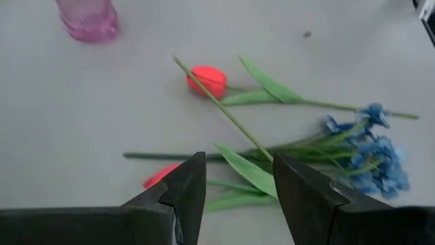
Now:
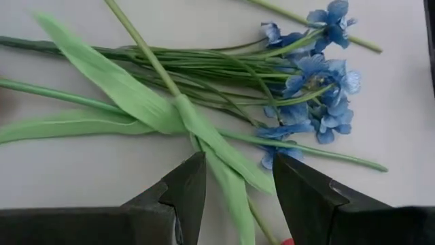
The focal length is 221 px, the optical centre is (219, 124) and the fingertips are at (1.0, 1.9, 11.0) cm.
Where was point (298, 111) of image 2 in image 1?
[364, 177]
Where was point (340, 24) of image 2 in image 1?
[379, 116]
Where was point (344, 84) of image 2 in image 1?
[394, 155]
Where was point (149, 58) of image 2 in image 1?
[266, 155]
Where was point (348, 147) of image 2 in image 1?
[411, 200]
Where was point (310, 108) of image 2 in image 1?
[372, 173]
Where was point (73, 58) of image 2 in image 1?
[233, 165]
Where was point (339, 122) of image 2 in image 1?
[397, 182]
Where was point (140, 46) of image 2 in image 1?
[259, 148]
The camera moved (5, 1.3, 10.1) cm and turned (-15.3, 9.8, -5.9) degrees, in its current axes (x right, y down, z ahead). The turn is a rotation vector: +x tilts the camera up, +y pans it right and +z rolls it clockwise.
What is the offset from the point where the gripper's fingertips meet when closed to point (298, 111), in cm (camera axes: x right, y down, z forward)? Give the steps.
Match in image 1: (364, 177)
Lens distortion: small, but the parallax is too slight for a reliable depth
Depth by eye ≈ 14.9 cm
Right of the camera = (x − centre x) × depth / focal length = (298 − 219) × 14.9 / 221 = 5.3 cm
Down from the camera = (y − centre y) × depth / focal length = (111 − 124) × 14.9 / 221 = -0.9 cm
From the fingertips = (right, down, depth) − fingertips = (5.3, -0.9, 14.9) − (1.0, 1.9, 11.0) = (4.3, -2.8, 3.9) cm
Is that point where the fingertips would close? no
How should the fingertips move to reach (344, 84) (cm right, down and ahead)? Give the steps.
Match in image 1: (394, 155)
Lens distortion: small, but the parallax is too slight for a reliable depth
Depth by eye ≈ 15.0 cm
Right of the camera = (x − centre x) × depth / focal length = (344 − 219) × 15.0 / 221 = 8.5 cm
Down from the camera = (y − centre y) × depth / focal length = (84 − 124) × 15.0 / 221 = -2.7 cm
From the fingertips = (right, down, depth) − fingertips = (8.5, -2.7, 15.0) − (1.0, 1.9, 11.0) = (7.5, -4.6, 4.0) cm
Is that point where the fingertips would close? no
